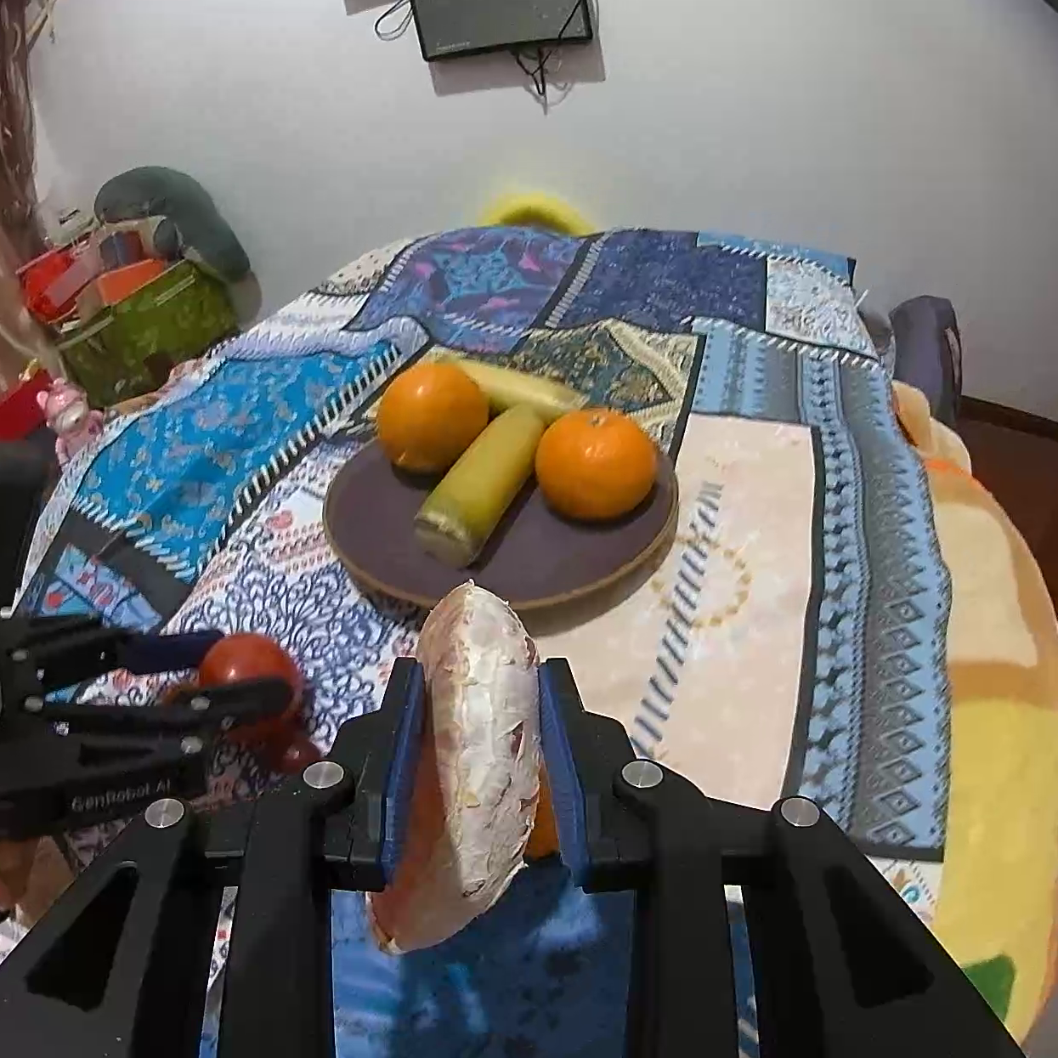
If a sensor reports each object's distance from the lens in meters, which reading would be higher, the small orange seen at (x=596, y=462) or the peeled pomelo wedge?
The small orange
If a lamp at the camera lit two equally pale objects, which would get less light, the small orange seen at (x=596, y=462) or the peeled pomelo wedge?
The small orange
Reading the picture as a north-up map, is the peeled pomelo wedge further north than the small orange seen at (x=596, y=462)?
No
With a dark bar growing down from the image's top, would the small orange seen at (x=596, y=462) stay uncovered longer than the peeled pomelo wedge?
No
